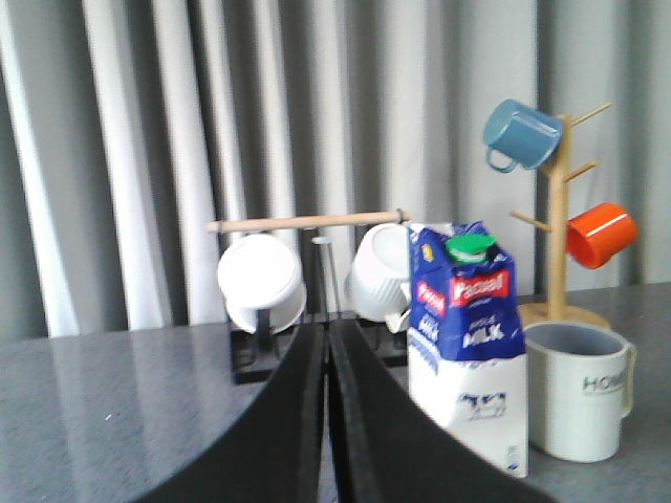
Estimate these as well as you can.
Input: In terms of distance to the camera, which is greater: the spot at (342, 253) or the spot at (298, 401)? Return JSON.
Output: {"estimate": "spot at (342, 253)"}
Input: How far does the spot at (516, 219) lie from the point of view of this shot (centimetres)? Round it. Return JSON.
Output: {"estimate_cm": 80}
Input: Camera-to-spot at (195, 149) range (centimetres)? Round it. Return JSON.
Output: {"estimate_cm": 68}
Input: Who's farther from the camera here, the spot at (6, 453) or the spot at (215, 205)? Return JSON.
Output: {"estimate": "spot at (215, 205)"}
